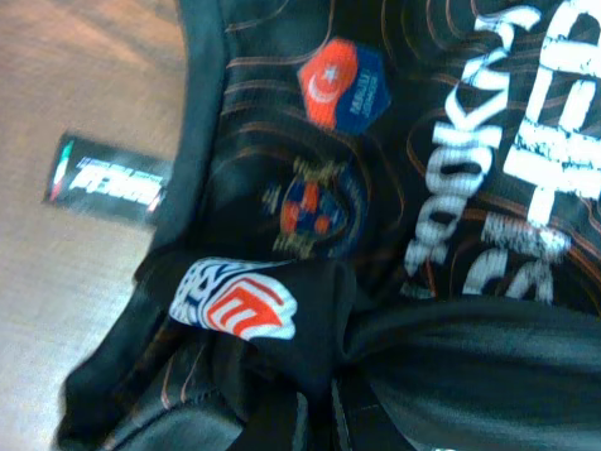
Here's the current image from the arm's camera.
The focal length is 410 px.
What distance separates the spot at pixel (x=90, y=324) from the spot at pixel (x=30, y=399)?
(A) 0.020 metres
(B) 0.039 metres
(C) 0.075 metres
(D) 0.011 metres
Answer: B
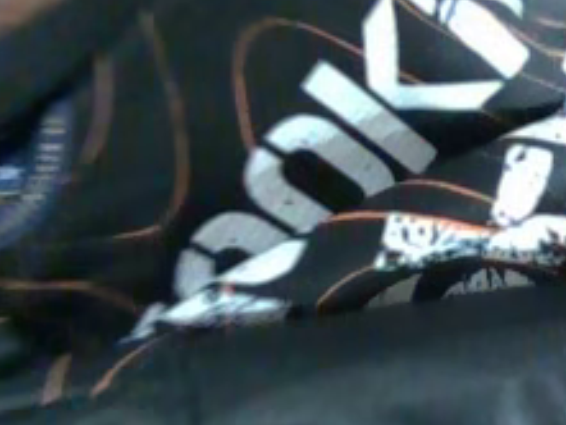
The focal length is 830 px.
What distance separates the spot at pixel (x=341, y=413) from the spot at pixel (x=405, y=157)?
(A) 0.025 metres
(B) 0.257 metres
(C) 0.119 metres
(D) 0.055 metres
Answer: D
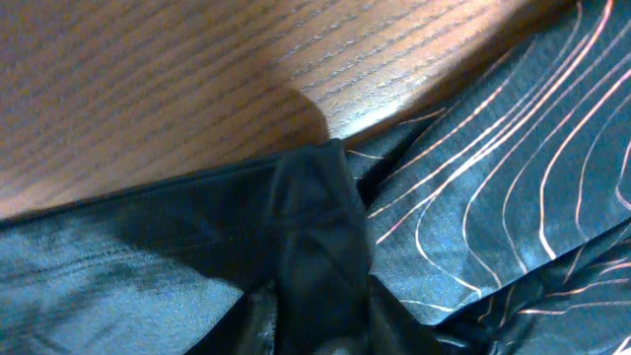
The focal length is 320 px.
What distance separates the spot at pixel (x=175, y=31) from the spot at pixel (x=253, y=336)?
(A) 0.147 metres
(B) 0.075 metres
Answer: B
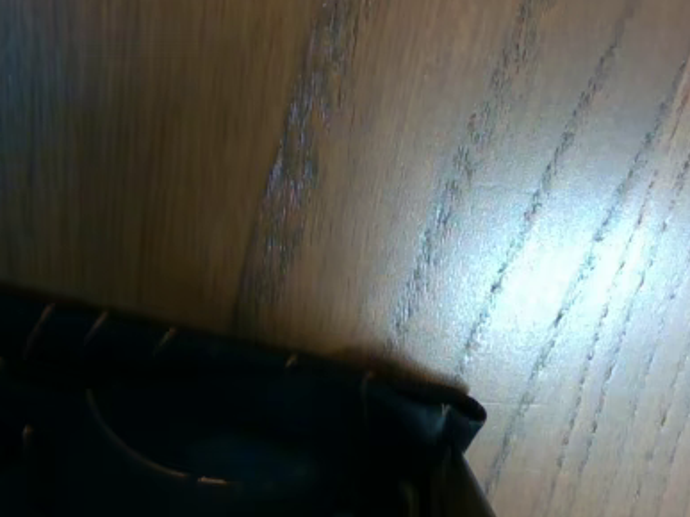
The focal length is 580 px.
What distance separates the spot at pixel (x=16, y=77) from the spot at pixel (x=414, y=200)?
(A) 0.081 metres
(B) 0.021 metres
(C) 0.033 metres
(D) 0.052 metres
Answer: D
